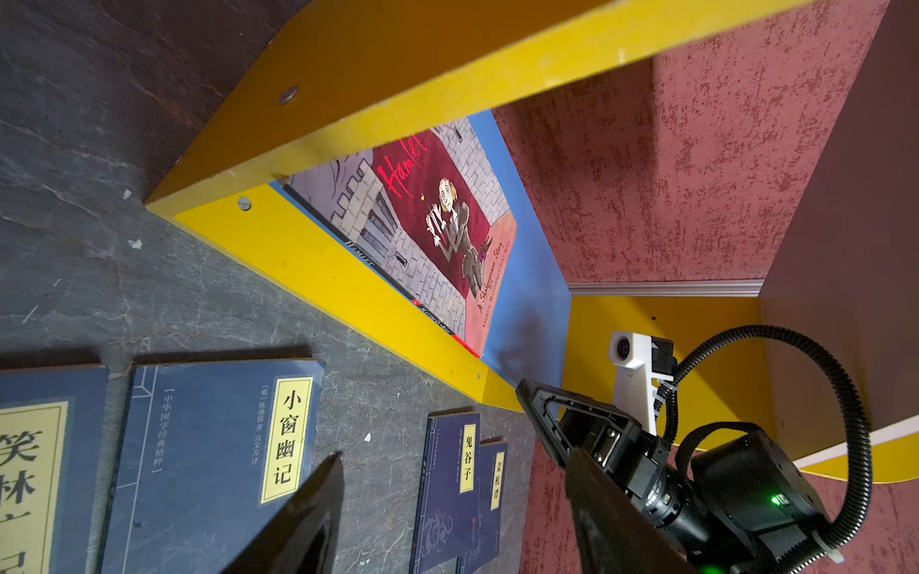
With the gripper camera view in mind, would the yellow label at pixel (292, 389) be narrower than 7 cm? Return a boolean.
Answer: true
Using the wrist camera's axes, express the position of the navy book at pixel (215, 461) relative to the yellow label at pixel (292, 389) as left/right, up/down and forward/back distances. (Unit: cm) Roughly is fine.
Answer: left by 3 cm / down by 4 cm / back by 4 cm
